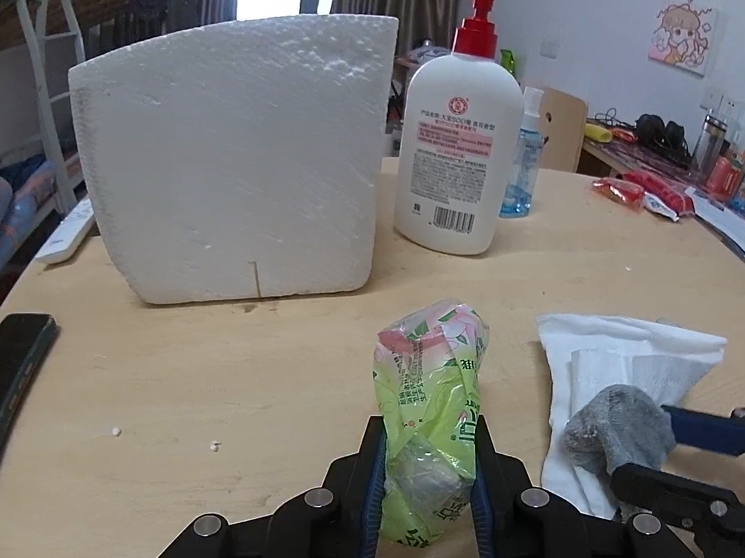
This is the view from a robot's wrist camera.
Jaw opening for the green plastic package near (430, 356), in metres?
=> 0.027 m
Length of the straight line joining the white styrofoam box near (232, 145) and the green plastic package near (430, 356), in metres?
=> 0.136 m
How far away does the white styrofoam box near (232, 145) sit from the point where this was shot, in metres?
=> 0.143 m
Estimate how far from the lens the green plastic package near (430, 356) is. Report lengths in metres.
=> 0.114 m
